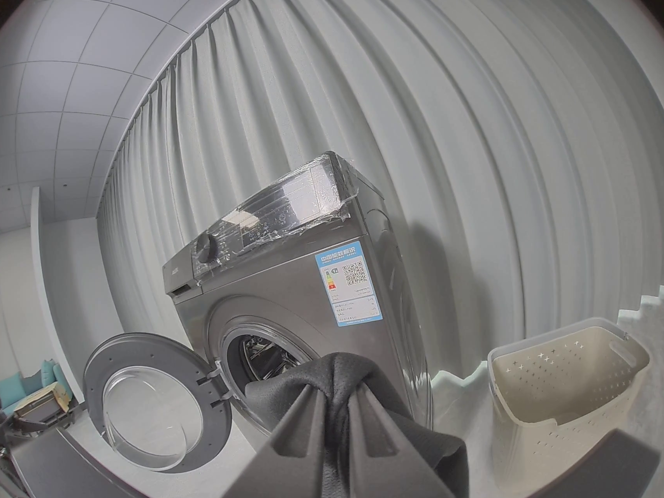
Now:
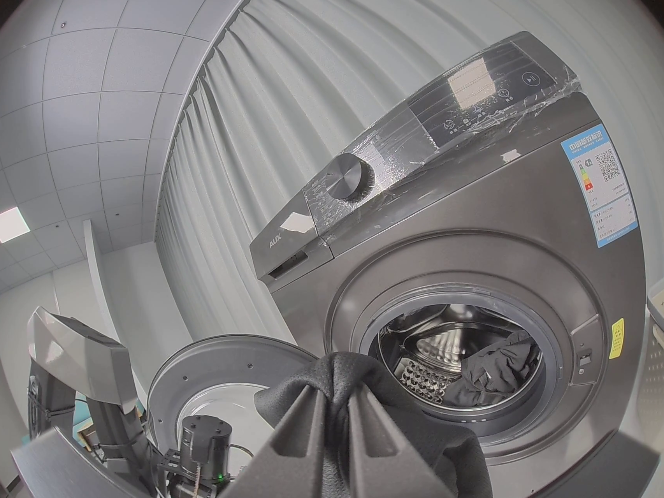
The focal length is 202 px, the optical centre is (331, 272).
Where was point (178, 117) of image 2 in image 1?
[142, 100]
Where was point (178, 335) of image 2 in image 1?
[107, 321]
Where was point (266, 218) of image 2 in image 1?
[196, 226]
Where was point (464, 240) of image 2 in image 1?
[260, 302]
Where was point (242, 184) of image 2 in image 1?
[182, 189]
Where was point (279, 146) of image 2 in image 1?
[217, 163]
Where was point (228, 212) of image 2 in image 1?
[166, 211]
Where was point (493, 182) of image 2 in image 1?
[272, 273]
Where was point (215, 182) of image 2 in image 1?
[159, 179]
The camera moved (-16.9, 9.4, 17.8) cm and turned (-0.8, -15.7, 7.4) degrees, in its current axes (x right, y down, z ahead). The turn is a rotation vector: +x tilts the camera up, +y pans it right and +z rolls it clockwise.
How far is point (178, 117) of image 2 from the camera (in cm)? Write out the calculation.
Match in image 1: (142, 100)
Lens distortion: too large to triangulate
Depth ≈ 149.6 cm
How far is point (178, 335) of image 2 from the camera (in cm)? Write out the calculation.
Match in image 1: (107, 321)
Lens distortion: too large to triangulate
Depth ≈ 298.6 cm
